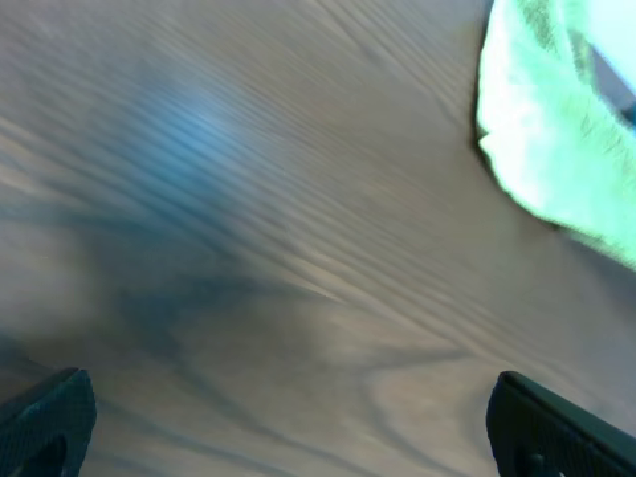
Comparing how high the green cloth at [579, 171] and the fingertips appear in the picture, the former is higher.
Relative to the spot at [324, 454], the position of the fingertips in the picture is higher.
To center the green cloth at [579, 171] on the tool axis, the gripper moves 25.8 centimetres right and 3.9 centimetres down.
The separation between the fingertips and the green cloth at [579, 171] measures 39.2 centimetres.
